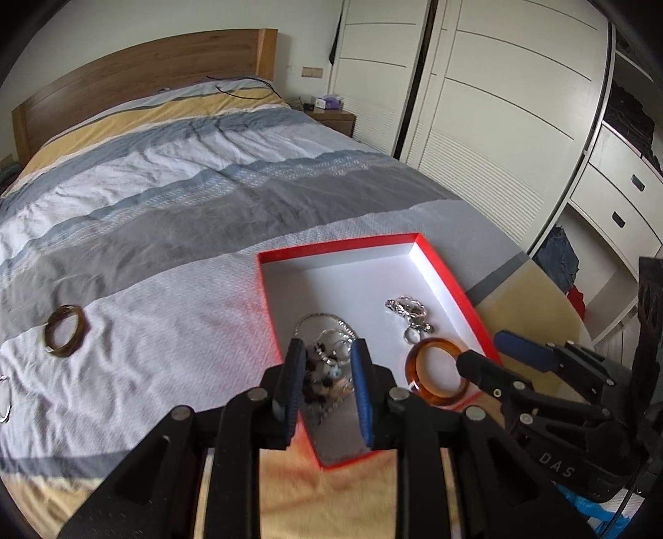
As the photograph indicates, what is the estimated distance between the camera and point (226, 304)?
0.24 meters

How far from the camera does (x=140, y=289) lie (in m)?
0.24

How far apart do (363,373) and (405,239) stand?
24.5 cm

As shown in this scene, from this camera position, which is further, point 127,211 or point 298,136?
point 298,136

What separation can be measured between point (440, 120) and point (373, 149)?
2.303 feet

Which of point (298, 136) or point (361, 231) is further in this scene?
point (298, 136)

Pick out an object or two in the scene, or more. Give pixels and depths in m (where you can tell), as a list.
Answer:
- box (448,274): 0.272 m
- dark brown bangle (65,331)
- amber bangle (437,371)

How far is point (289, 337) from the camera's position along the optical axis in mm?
231

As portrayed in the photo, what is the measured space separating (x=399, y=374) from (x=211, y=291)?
208 mm

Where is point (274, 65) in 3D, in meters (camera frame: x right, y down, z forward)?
(-0.359, -1.438, 1.241)

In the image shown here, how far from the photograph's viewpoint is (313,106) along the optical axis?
53.89 inches

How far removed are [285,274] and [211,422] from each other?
0.21 meters

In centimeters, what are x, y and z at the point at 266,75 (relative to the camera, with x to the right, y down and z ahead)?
(-39.3, -129.2, 120.2)

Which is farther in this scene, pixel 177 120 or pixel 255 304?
pixel 177 120

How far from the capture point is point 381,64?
1.09 meters

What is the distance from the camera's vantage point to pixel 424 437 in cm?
5.7

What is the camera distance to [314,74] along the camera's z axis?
4.663 feet

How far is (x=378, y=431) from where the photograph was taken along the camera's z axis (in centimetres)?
6.6
